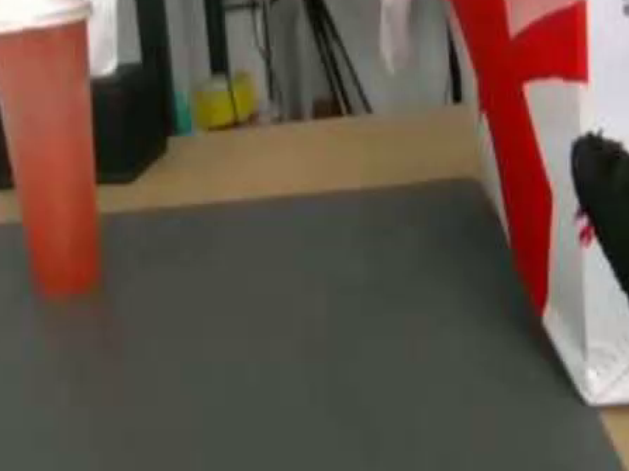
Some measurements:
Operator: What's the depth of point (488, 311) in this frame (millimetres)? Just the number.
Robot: 491
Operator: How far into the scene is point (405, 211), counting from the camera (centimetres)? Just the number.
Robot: 65.3
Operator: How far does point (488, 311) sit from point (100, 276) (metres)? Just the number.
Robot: 0.315
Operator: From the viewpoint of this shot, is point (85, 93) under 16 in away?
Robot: no
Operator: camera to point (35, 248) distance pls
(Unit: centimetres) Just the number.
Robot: 54.1
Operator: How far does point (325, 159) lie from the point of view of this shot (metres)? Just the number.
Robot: 0.810
